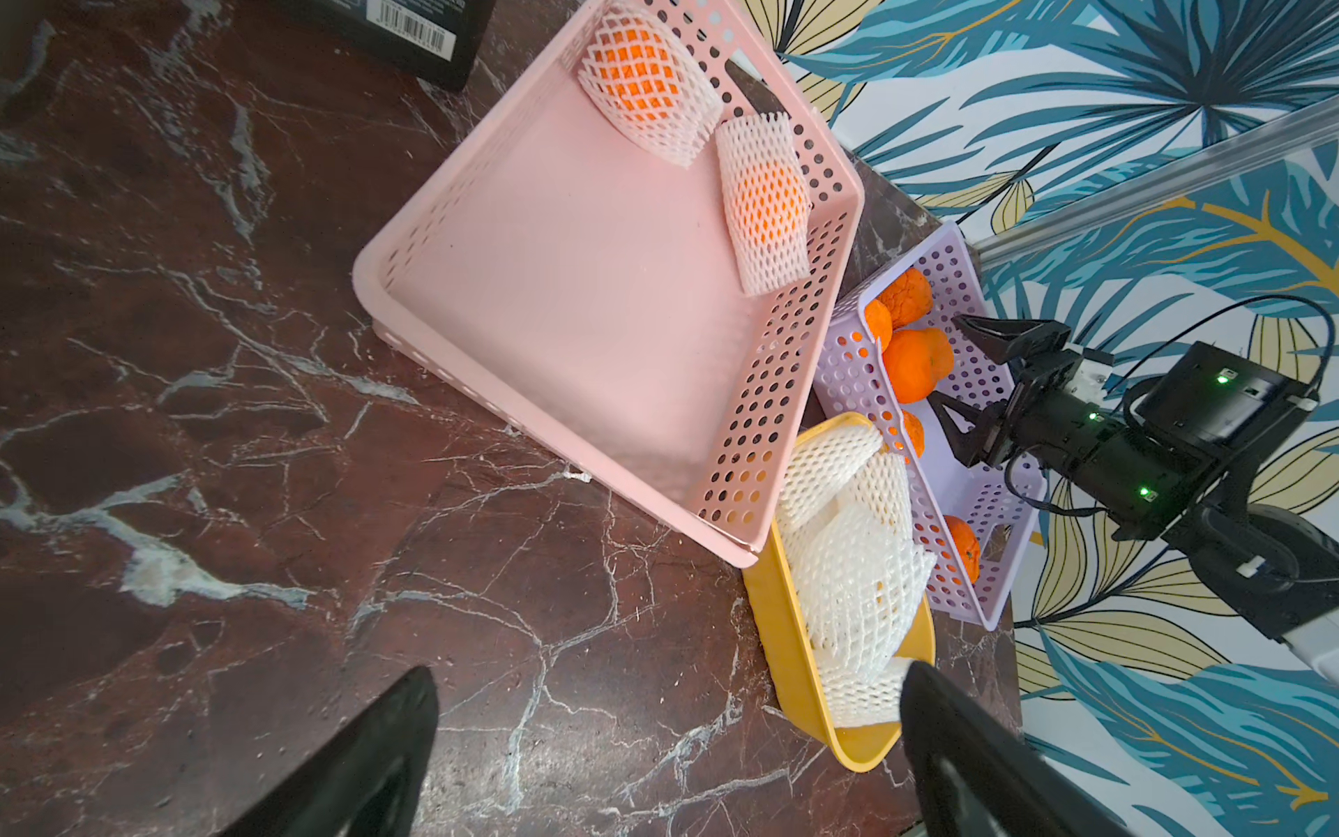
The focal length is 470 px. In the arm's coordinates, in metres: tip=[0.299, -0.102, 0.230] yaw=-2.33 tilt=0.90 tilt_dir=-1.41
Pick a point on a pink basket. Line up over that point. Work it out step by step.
Pink basket: pixel (546, 277)
Going straight down, the gripper lands at: (435, 580)
Error right in the picture ≈ 0.051 m
Error up in the picture ≈ 0.183 m
Picture right, in the arm's axes = (cos(yaw), sin(yaw)) = (cos(-2.33), sin(-2.33)) = (-0.688, -0.725)
Picture up, in the arm's axes = (-sin(yaw), cos(yaw)) = (0.725, -0.688)
Move = error right × picture right + error up × picture up = 0.051 × (-0.688, -0.725) + 0.183 × (0.725, -0.688) = (0.098, -0.163) m
New position = tip + move = (0.299, -0.102) + (0.098, -0.163) = (0.397, -0.265) m
Length of the move = √(0.098² + (-0.163)²) = 0.190 m
Lined up before moving (within 0.02 m)? 0.190 ≥ 0.02, so no
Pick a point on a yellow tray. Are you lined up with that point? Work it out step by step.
Yellow tray: pixel (858, 745)
Going straight down, the gripper lands at: (435, 580)
Error right in the picture ≈ 0.301 m
Error up in the picture ≈ -0.130 m
Picture right, in the arm's axes = (cos(yaw), sin(yaw)) = (cos(-2.33), sin(-2.33)) = (-0.688, -0.725)
Picture up, in the arm's axes = (-sin(yaw), cos(yaw)) = (0.725, -0.688)
Move = error right × picture right + error up × picture up = 0.301 × (-0.688, -0.725) + (-0.130) × (0.725, -0.688) = (-0.301, -0.129) m
New position = tip + move = (0.299, -0.102) + (-0.301, -0.129) = (-0.002, -0.231) m
Length of the move = √((-0.301)² + (-0.129)²) = 0.327 m
Lined up (within 0.02 m)? 0.327 ≥ 0.02, so no
